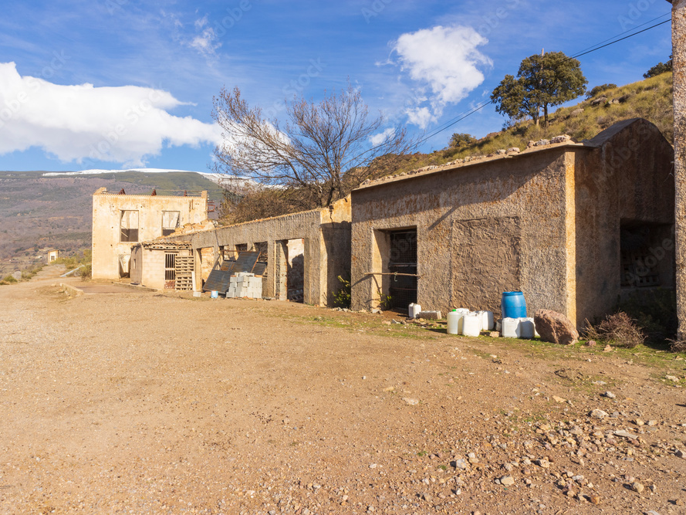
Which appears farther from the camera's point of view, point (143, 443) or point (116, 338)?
point (116, 338)

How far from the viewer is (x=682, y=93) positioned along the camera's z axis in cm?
689

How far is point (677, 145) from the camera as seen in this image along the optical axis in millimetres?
6901

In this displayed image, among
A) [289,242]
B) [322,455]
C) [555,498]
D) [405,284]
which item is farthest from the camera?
[289,242]

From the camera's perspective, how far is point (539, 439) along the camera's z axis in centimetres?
370

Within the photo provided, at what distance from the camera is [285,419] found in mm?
4081

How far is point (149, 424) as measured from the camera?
12.9 ft

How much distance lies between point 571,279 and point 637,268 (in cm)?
275

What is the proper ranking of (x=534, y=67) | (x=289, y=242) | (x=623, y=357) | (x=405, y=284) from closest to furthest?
(x=623, y=357) → (x=405, y=284) → (x=289, y=242) → (x=534, y=67)

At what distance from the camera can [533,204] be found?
27.3 ft

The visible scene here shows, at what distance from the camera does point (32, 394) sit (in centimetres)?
470

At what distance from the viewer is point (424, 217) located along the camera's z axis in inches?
408

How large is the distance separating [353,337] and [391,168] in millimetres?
15020

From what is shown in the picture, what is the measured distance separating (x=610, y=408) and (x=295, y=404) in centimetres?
305

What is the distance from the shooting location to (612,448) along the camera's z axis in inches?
140

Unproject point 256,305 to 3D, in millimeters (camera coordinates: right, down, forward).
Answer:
(-2682, 1478, 13744)

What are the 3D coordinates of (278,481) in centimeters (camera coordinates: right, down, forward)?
(-44, 152, 303)

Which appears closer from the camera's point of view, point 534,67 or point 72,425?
point 72,425

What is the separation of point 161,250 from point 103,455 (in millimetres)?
21723

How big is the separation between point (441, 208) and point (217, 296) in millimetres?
11222

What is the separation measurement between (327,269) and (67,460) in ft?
35.1

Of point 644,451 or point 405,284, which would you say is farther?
point 405,284

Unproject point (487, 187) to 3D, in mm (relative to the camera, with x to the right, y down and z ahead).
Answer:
(2869, -1401, 9045)
